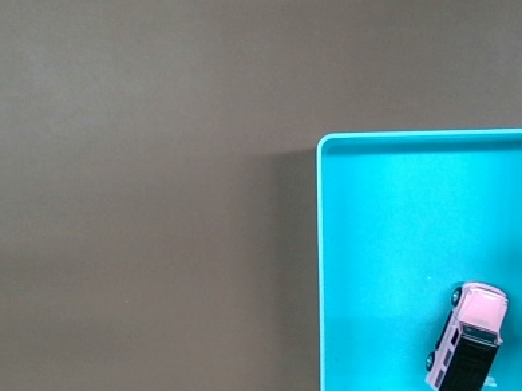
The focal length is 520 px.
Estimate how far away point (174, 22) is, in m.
0.540
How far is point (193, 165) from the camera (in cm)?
56.6
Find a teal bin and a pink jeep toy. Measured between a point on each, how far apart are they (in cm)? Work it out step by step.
Teal bin: at (426, 212), depth ≈ 56.3 cm
Pink jeep toy: at (459, 363), depth ≈ 54.3 cm
Offset across the image ≈ 16.3 cm
Depth offset = 56.3 - 54.3 = 2.0 cm
Total distance = √(offset across the image² + depth offset²) = √(16.3² + 2.0²) = 16.4 cm
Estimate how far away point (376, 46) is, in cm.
53.4
